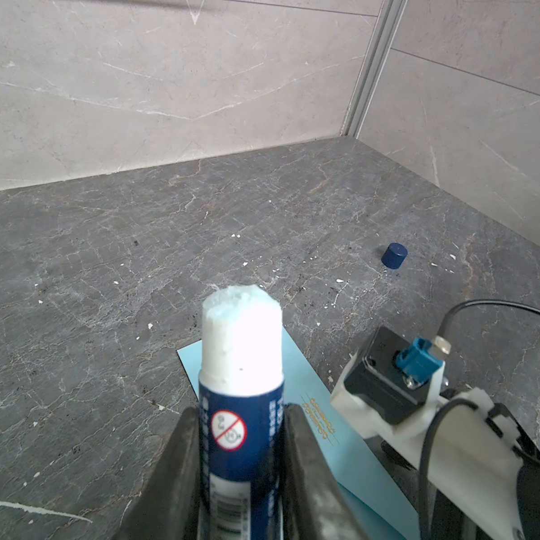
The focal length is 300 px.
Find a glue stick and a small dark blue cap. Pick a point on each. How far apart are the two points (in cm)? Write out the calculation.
Glue stick: pixel (241, 379), depth ≈ 7.8 cm
Small dark blue cap: pixel (394, 255), depth ≈ 40.6 cm
Difference across the image ≈ 20.7 cm
Depth difference = 40.6 - 7.8 = 32.8 cm
Distance = sqrt(difference across the image^2 + depth difference^2) = sqrt(20.7^2 + 32.8^2) = 38.8 cm
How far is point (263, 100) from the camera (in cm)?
61.1
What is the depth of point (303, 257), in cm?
41.0
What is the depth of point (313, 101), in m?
0.685
